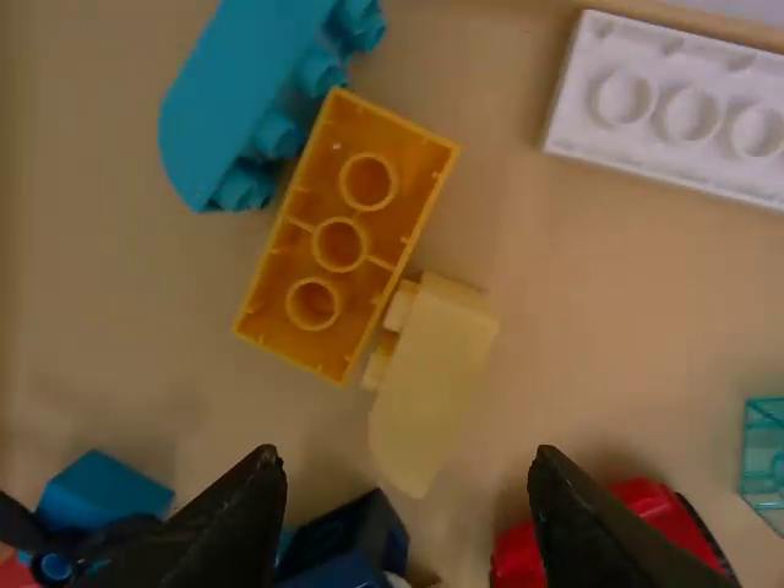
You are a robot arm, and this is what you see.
If this photo were printed on thin paper and viewed through the back against a light, would the blue block located at [358, 542] appear to the right or left of the white block located at [659, 103]?
[A] right
[B] left
A

If a robot correctly reported which side of the white block located at [659, 103] the blue block located at [358, 542] is on, what did it report, right or left?
[A] right
[B] left
B

